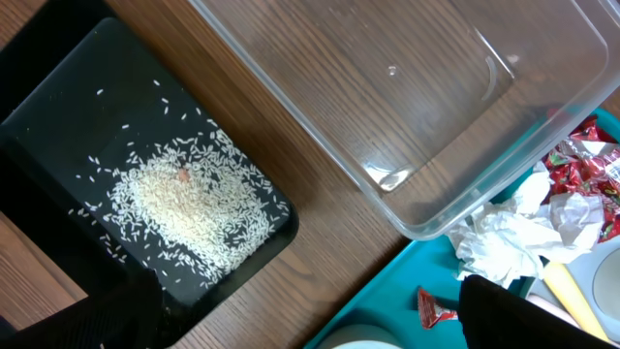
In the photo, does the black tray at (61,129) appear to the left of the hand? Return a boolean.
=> True
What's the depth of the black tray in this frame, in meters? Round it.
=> Approx. 0.29 meters.
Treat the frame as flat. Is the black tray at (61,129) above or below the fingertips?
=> Above.
